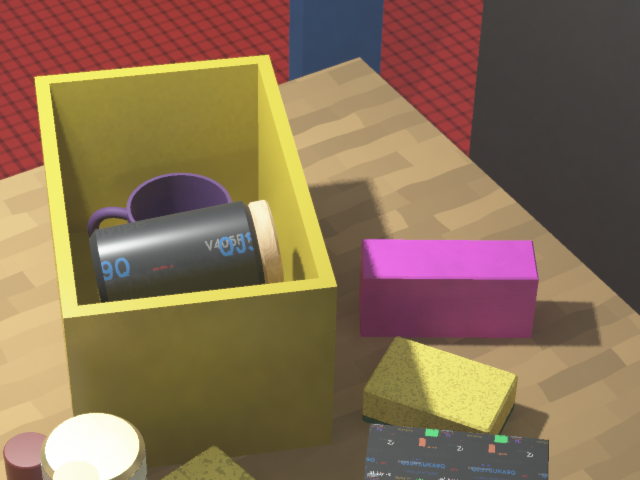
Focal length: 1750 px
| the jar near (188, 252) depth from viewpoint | 1.3 m. |
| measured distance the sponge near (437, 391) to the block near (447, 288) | 0.1 m. |
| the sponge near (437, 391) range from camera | 1.4 m. |
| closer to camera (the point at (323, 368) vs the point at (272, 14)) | The point at (323, 368). |
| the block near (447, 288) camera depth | 1.4 m. |
